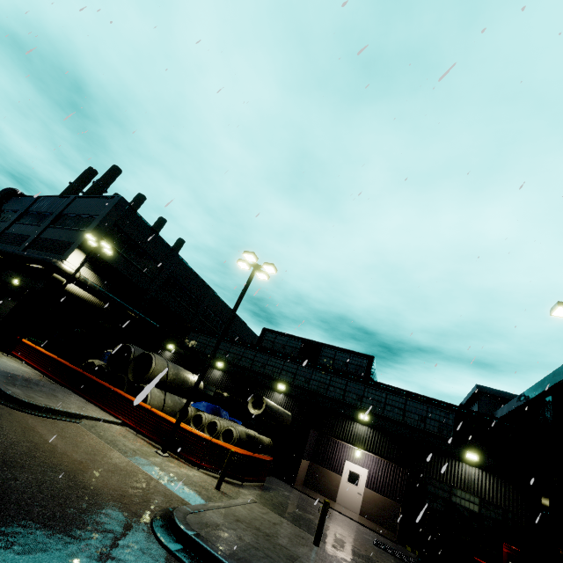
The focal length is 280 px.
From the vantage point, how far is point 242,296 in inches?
597

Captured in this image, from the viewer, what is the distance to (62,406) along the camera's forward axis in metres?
11.8

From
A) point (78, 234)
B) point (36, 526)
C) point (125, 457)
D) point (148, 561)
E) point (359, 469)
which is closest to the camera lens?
point (36, 526)

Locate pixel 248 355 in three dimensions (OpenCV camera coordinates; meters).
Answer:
(-2.79, 6.29, 23.83)

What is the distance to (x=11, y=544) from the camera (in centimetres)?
417

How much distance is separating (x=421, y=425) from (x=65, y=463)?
1786 cm

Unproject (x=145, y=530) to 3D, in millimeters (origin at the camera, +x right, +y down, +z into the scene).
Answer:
(-2925, 5349, 6059)

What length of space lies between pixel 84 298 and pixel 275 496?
22.3 m

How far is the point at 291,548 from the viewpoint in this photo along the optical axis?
7.69 meters

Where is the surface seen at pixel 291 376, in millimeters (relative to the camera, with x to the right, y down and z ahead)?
(778, 7275, 21656)

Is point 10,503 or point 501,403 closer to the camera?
point 10,503

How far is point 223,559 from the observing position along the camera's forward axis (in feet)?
18.4

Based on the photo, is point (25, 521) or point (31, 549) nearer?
point (31, 549)

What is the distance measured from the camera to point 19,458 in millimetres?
6703

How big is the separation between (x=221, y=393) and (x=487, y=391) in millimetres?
31341

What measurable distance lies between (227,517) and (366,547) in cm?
750

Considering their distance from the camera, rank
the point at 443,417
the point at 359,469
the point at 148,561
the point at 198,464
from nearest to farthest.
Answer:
1. the point at 148,561
2. the point at 198,464
3. the point at 443,417
4. the point at 359,469

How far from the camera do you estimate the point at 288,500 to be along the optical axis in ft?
44.2

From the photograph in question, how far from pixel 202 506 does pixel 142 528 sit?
7.03 ft

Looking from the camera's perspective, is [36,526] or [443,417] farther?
[443,417]

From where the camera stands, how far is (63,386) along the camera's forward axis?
1630 cm

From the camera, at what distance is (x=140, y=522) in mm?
6238

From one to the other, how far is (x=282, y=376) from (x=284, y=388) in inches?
38.5
